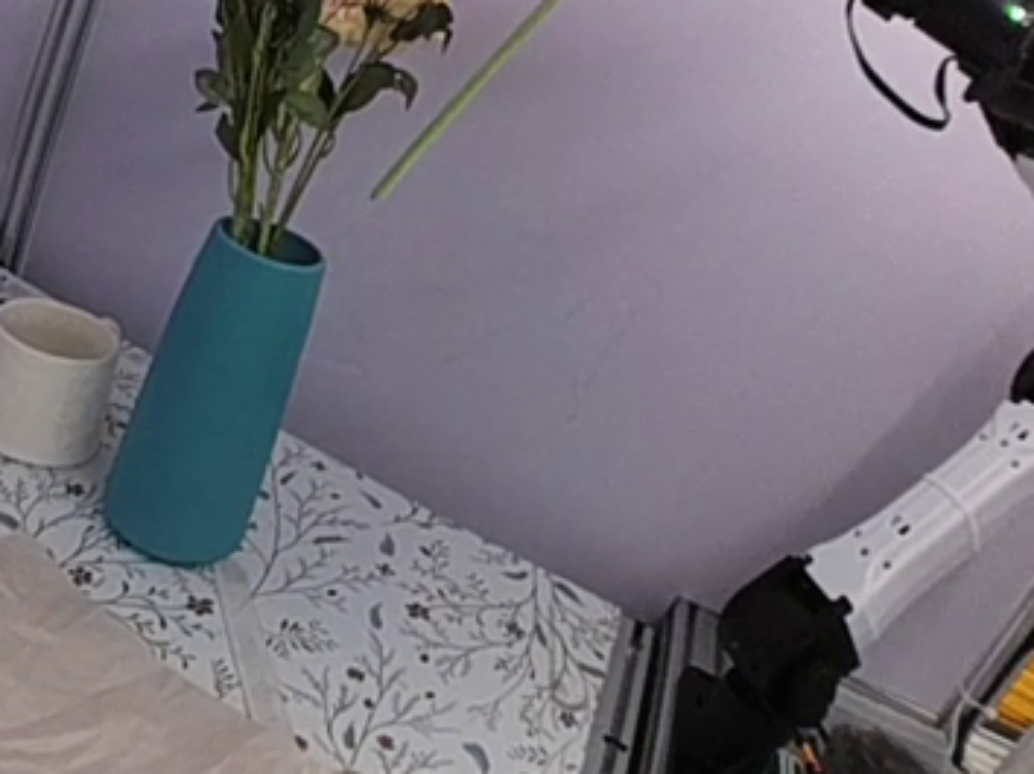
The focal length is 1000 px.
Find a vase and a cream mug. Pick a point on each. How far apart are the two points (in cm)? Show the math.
Vase: pixel (188, 471), depth ≈ 58.7 cm
Cream mug: pixel (45, 363), depth ≈ 61.6 cm
Gap in the image plane ≈ 11.9 cm
Depth gap = 61.6 - 58.7 = 2.9 cm
Straight-line distance = √(gap in the image plane² + depth gap²) = √(11.9² + 2.9²) = 12.2 cm
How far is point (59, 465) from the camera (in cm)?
65.6
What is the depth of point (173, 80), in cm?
89.0
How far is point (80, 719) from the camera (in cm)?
45.3
